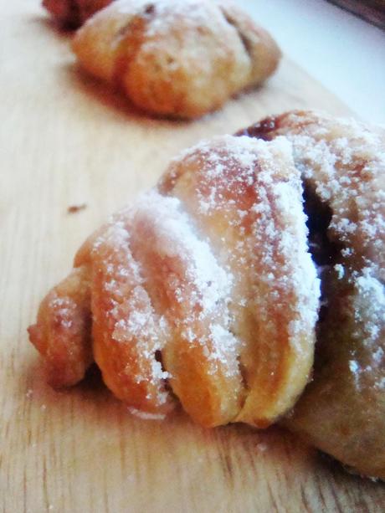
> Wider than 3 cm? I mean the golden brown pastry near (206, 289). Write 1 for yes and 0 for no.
1
